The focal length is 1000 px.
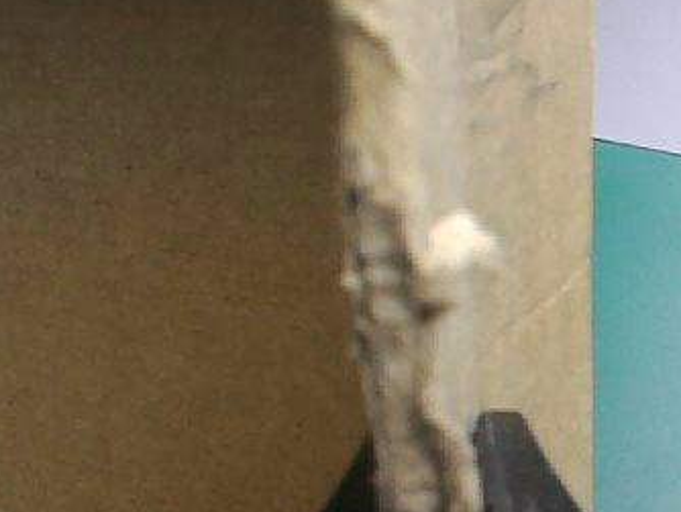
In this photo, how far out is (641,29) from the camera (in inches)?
74.83

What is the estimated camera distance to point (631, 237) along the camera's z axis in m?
0.60

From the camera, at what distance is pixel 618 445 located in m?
0.53

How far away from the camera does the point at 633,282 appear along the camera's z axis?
22.89 inches

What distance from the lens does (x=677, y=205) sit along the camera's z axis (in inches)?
23.94

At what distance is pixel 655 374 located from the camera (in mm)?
545

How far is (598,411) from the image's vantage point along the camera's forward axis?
1.770 ft

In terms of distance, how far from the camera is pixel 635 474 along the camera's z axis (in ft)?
1.69
